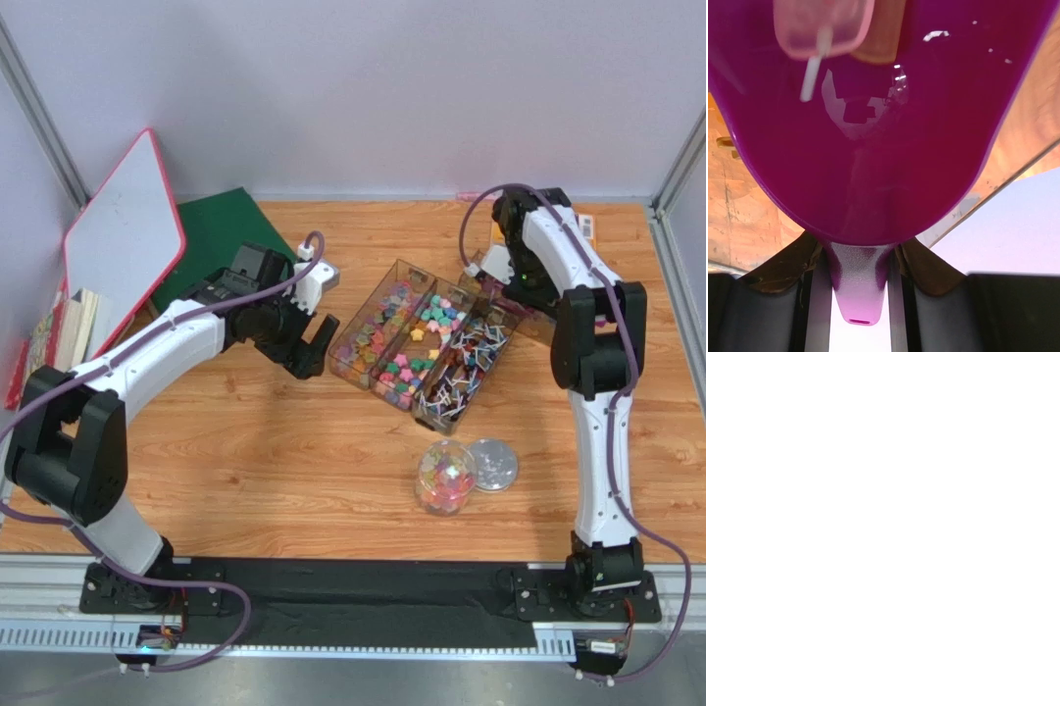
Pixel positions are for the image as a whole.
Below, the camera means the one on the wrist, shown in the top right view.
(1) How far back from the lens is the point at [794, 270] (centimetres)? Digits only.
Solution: 7.3
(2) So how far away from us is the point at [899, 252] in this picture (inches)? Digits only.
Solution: 3.6
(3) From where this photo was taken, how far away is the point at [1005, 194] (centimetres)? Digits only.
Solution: 38.3
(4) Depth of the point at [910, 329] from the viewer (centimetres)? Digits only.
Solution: 6.8
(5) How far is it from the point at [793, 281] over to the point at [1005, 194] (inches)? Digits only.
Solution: 14.2
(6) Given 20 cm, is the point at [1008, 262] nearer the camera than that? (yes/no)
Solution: No.
